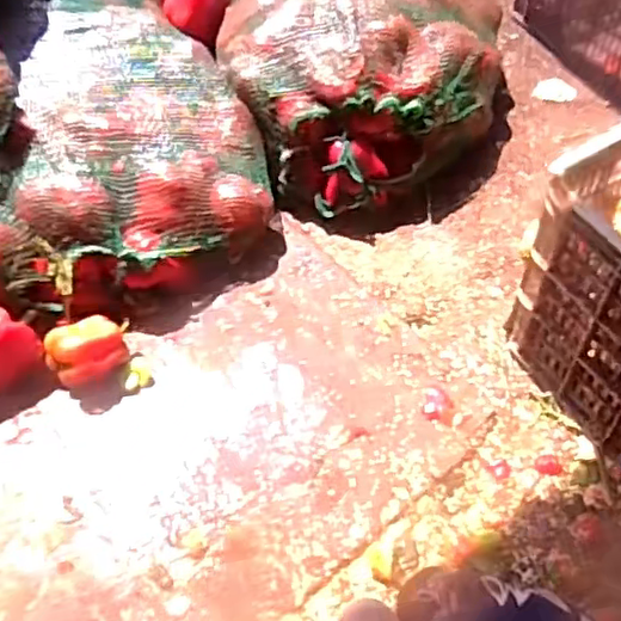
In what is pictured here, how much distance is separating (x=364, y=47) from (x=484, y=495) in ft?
2.145

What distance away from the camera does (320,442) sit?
2.934 feet

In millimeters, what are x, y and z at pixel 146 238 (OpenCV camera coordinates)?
(-210, -93, 986)

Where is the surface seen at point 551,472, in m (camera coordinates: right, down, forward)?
(0.301, 0.203, 0.890)

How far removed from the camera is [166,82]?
43.27 inches

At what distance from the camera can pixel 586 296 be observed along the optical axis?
31.90 inches

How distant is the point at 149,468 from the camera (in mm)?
887

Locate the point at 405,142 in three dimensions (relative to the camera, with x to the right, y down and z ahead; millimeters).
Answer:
(145, -252, 1109)

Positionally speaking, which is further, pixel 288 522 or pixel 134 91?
pixel 134 91

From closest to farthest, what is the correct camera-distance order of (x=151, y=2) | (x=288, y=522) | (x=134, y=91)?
(x=288, y=522)
(x=134, y=91)
(x=151, y=2)

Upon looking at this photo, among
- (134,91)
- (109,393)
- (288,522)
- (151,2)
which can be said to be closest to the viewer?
(288,522)

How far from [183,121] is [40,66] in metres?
0.206

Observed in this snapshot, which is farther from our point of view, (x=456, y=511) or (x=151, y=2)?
(x=151, y=2)

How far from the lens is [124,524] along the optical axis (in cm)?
84.2

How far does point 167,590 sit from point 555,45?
4.141ft

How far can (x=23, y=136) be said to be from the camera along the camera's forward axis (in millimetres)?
999

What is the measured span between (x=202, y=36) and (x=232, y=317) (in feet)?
1.674

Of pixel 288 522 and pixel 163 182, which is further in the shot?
pixel 163 182

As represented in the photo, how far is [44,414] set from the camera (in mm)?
943

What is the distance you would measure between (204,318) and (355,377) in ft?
0.740

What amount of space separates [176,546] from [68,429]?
0.210 metres

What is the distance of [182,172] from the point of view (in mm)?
1022

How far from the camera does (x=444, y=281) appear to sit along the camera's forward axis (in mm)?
1090
